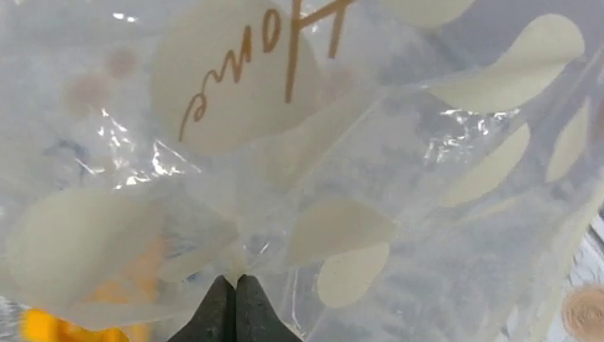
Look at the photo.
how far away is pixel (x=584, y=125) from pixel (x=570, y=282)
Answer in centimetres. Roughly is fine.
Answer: Just about 10 centimetres.
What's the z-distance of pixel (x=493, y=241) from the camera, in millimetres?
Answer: Its depth is about 368 millimetres.
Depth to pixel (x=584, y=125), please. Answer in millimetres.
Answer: Close to 379 millimetres.
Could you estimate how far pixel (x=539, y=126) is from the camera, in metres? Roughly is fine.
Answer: 0.38 metres, roughly.
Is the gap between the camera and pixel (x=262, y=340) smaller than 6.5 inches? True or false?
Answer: True
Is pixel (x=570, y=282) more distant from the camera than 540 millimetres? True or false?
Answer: False
